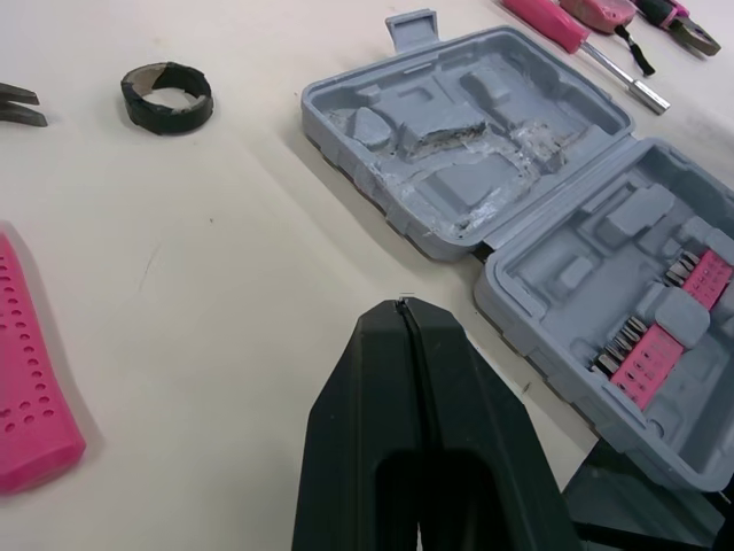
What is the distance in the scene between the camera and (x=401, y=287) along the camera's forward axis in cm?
20.1

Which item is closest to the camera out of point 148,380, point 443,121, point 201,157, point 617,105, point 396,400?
point 396,400

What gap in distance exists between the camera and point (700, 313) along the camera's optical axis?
0.208 meters

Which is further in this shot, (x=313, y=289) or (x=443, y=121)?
(x=443, y=121)

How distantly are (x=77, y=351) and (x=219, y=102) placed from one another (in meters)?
0.148

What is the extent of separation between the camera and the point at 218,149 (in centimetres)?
22.1

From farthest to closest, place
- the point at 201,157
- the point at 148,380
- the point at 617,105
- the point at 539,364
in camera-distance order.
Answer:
the point at 617,105
the point at 201,157
the point at 539,364
the point at 148,380

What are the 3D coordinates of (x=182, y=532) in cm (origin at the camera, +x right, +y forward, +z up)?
(-5.5, 13.5, -7.7)

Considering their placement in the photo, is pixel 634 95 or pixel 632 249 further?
pixel 634 95

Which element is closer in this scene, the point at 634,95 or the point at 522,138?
the point at 522,138

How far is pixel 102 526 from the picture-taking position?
0.431 feet

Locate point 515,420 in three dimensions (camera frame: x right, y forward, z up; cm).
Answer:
(2.1, 6.3, -2.0)

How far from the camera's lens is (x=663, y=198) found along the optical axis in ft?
0.835

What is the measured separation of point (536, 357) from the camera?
0.602 feet

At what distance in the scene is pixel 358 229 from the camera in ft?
0.699

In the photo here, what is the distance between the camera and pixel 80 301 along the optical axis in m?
0.166

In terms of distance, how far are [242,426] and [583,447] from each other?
133 millimetres

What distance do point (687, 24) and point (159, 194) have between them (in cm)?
53.2

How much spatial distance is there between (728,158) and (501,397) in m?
0.394

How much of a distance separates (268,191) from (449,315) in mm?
151

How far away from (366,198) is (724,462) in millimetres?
181

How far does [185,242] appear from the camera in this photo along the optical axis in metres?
0.189

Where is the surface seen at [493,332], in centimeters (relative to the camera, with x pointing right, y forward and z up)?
(5.6, 19.8, -2.5)
